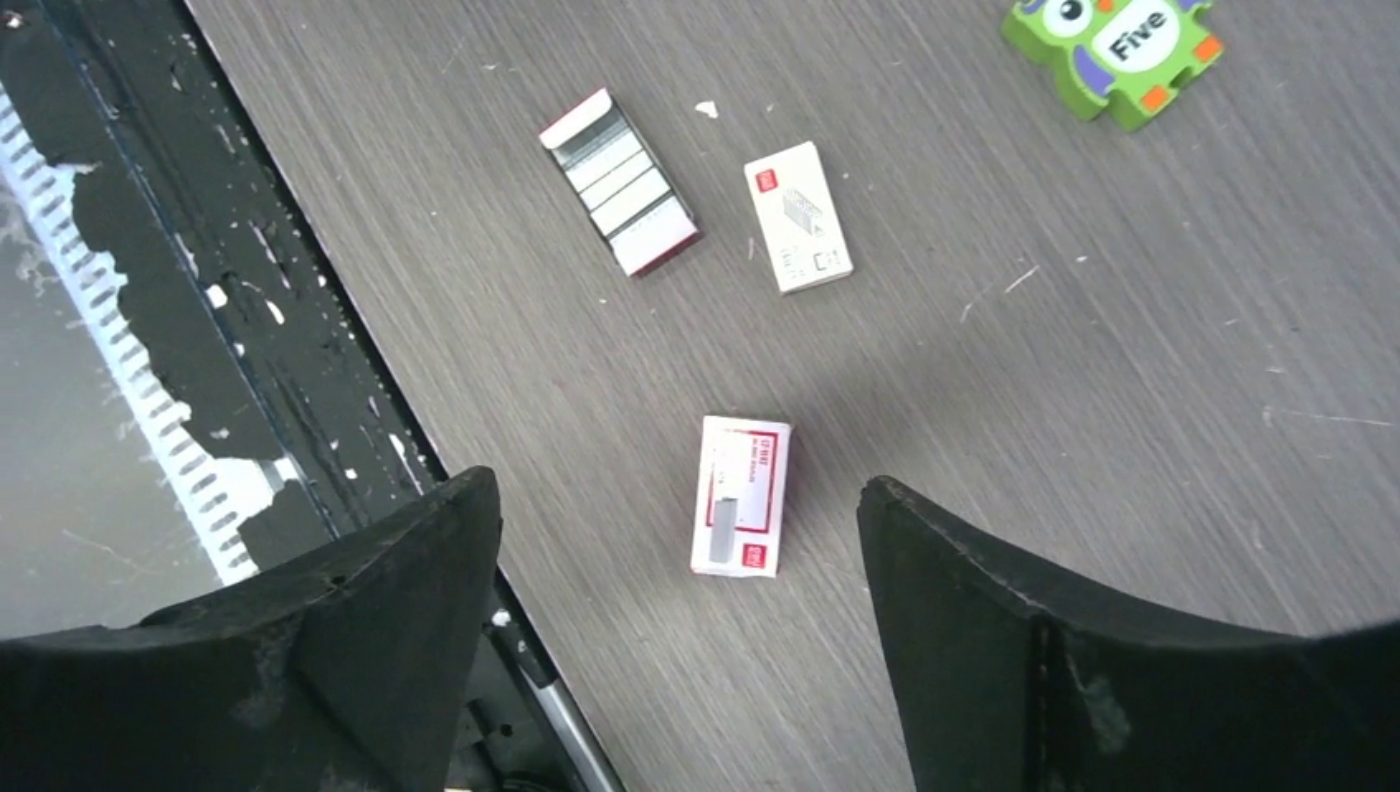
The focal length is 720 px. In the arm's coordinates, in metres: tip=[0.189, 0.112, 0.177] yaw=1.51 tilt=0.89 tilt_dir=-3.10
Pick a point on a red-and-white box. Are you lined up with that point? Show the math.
Red-and-white box: pixel (745, 446)
Where the gripper would land, going straight down: (729, 451)
Gap right in the picture ~ 0.007 m
Gap up in the picture ~ 0.001 m
Picture right, in the arm's axes = (cos(yaw), sin(yaw)) = (cos(1.51), sin(1.51)) = (0.061, 0.998)
Picture up, in the arm's axes = (-sin(yaw), cos(yaw)) = (-0.998, 0.061)
Move = gap right * picture right + gap up * picture up = 0.007 * (0.061, 0.998) + 0.001 * (-0.998, 0.061) = (-0.001, 0.007) m
New position = tip + move = (0.189, 0.112) + (-0.001, 0.007) = (0.188, 0.119) m
Distance to move = sqrt((-0.001)**2 + 0.007**2) = 0.007 m
Lined up (within 0.02 m)? 0.007 < 0.02, so yes
